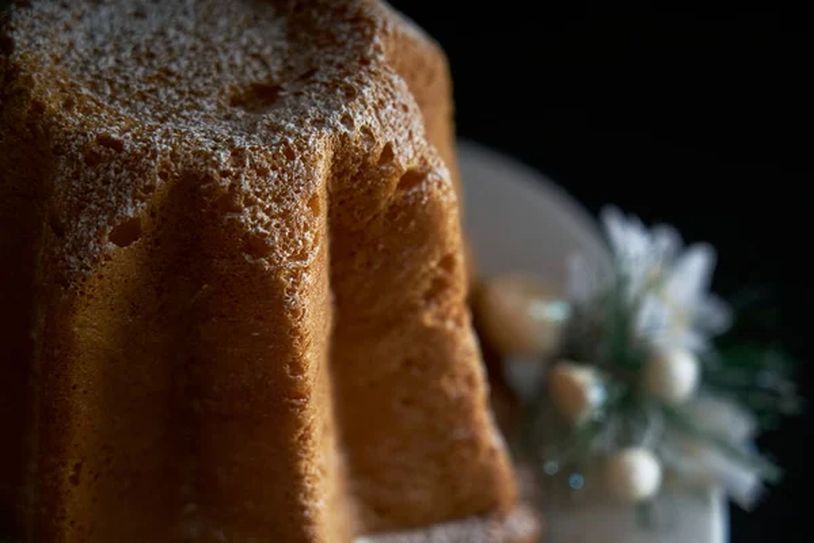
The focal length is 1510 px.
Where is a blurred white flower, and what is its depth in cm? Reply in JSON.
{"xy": [655, 284], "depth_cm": 45.8}
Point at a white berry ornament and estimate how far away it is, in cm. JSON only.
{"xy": [520, 316], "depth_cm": 46.6}
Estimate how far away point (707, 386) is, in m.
0.466
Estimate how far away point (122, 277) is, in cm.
35.7
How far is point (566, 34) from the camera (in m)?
0.618
